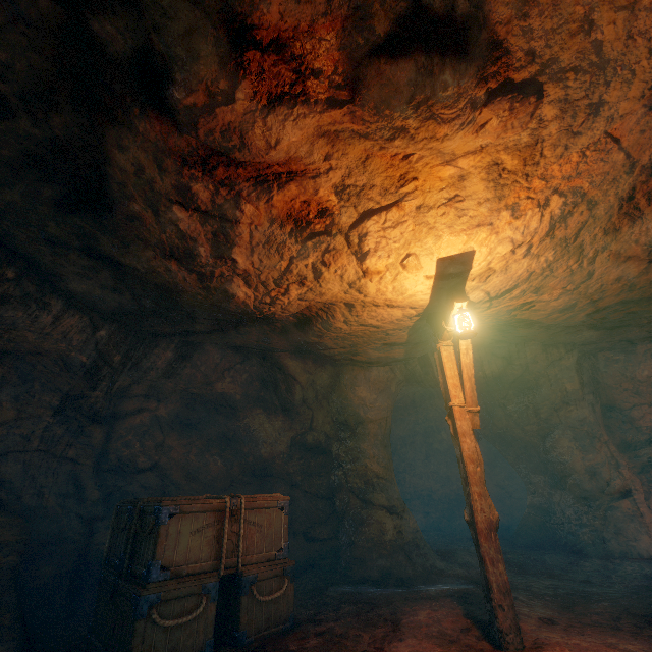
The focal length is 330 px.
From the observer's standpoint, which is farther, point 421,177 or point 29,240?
point 29,240

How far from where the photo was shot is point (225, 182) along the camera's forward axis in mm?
3789

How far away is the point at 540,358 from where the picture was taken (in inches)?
361

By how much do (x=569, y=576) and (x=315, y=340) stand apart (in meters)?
7.51

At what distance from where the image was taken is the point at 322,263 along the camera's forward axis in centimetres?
459

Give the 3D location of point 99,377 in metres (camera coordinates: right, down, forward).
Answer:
(-4.70, 1.07, 6.76)

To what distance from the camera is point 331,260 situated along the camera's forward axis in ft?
15.0

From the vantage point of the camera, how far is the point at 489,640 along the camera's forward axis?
13.8 feet

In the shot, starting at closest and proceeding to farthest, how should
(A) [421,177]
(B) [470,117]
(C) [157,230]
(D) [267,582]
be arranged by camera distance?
(B) [470,117]
(A) [421,177]
(C) [157,230]
(D) [267,582]

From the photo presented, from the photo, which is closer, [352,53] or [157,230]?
[352,53]

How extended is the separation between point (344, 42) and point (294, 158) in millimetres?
1128

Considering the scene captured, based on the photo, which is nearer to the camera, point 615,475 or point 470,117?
point 470,117

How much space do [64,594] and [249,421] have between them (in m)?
4.67

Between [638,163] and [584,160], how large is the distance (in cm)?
89

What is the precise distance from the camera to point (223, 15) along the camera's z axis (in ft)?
7.75

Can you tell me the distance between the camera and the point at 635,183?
4.47 meters

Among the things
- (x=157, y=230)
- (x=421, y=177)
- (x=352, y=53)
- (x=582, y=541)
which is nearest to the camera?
(x=352, y=53)

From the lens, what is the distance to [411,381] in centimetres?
986

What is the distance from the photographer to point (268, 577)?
187 inches

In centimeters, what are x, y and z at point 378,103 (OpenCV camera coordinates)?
(45, -189, 277)

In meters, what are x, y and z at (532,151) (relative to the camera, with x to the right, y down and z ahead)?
(2.37, -2.01, 3.75)

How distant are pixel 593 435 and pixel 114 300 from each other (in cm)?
1228

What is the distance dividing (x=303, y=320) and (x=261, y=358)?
8.24ft
